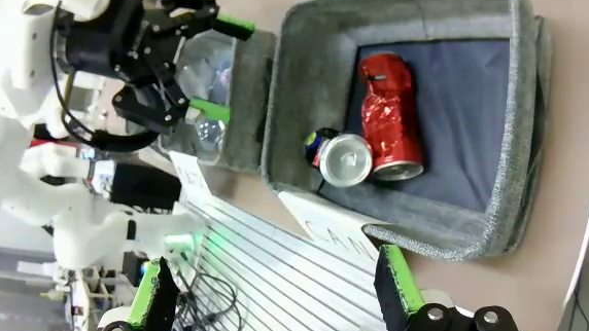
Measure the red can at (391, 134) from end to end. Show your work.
Real size ≈ 13.3 cm
Edges: (381, 53), (397, 180)
Size in pixels = √((397 − 381)² + (180 − 53)²) = 128 px
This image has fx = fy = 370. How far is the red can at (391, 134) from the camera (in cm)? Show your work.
Depth = focal length × real size / size in pixels = 370 × 13.3 / 128 = 38.4 cm
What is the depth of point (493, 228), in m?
0.208
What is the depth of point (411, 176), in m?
0.361
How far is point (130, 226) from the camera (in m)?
1.002
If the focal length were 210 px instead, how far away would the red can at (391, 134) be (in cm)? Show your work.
Depth = focal length × real size / size in pixels = 210 × 13.3 / 128 = 21.8 cm
